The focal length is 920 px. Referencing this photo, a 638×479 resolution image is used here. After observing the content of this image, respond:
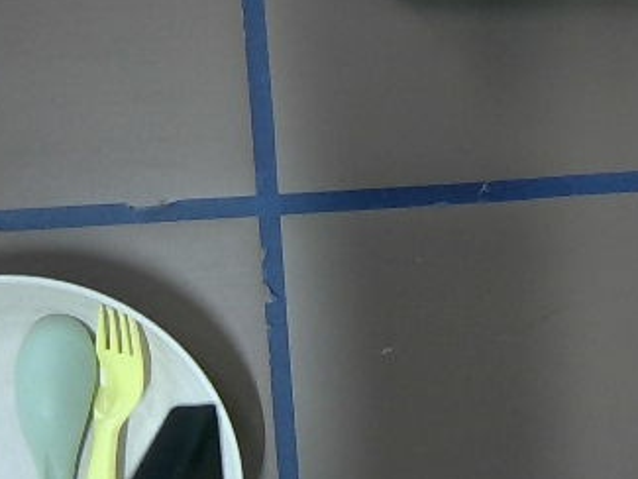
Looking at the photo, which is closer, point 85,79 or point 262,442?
point 85,79

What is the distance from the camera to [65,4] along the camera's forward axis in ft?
1.355

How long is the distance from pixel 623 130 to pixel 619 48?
3.8cm

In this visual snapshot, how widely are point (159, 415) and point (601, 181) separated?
0.235 meters

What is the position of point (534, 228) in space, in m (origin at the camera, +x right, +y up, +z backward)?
(0.101, 0.005, -0.423)

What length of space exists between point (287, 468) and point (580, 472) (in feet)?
0.473

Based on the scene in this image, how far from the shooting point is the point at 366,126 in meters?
0.417

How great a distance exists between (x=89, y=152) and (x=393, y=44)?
145mm

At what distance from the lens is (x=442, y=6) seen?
40.4 cm

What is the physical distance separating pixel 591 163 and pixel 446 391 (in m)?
0.129

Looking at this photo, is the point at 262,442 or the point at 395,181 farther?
the point at 262,442

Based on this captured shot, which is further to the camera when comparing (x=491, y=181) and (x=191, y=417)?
(x=491, y=181)

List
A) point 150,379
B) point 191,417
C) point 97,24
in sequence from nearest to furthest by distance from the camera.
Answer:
point 191,417 < point 97,24 < point 150,379

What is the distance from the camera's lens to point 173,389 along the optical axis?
1.450 feet

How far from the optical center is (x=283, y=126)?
419 millimetres

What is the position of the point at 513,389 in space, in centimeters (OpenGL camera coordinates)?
(9.4, -7.3, -44.1)

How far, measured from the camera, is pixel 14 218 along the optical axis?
0.435 m

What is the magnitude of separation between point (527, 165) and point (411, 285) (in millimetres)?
78

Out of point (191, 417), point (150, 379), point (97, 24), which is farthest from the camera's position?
point (150, 379)

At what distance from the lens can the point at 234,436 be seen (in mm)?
454

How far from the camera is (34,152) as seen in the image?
428mm

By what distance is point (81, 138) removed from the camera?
42.6cm

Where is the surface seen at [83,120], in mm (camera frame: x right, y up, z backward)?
(-104, 53, -424)
